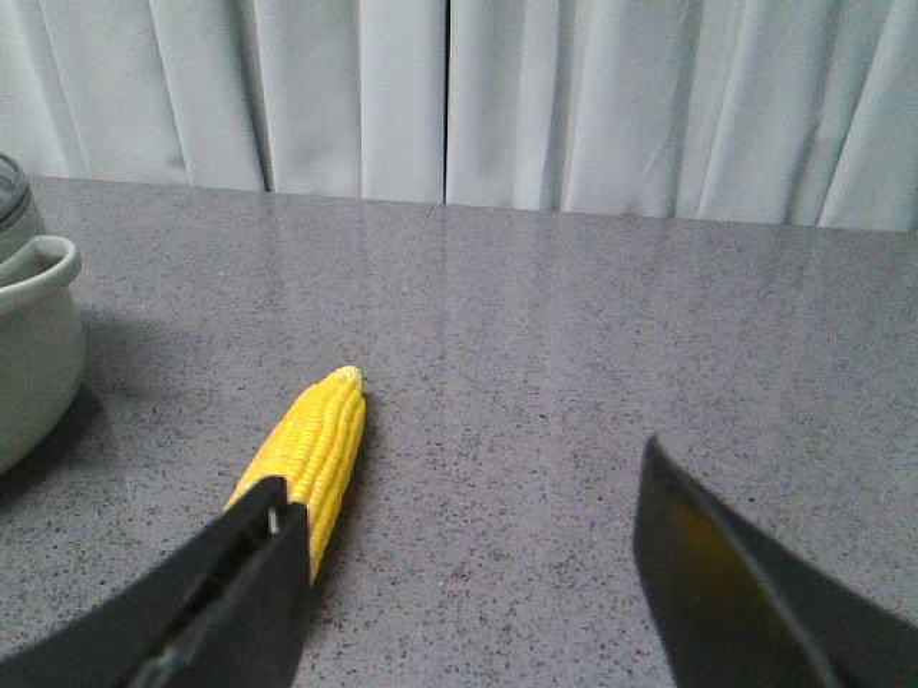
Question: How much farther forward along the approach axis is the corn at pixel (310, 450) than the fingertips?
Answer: 0.207 metres

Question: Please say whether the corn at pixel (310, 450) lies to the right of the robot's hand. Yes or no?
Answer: no

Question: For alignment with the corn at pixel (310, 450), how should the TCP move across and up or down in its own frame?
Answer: left 0.076 metres, down 0.108 metres

